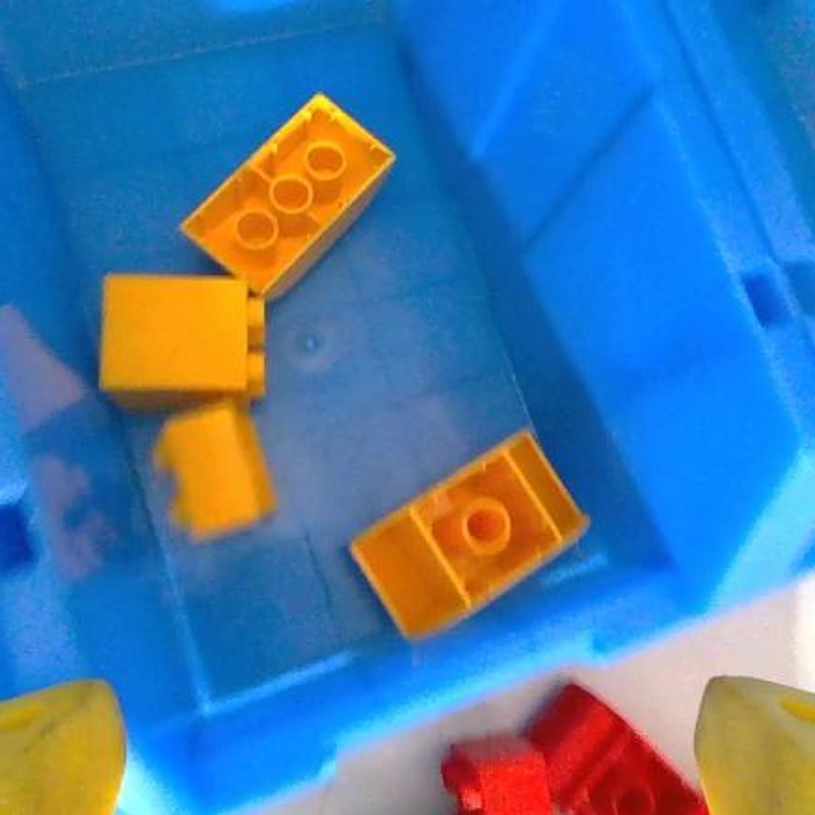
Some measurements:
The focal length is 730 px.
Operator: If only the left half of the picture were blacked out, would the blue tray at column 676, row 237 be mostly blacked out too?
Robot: no
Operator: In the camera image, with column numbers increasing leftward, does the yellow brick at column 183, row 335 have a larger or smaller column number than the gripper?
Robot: larger
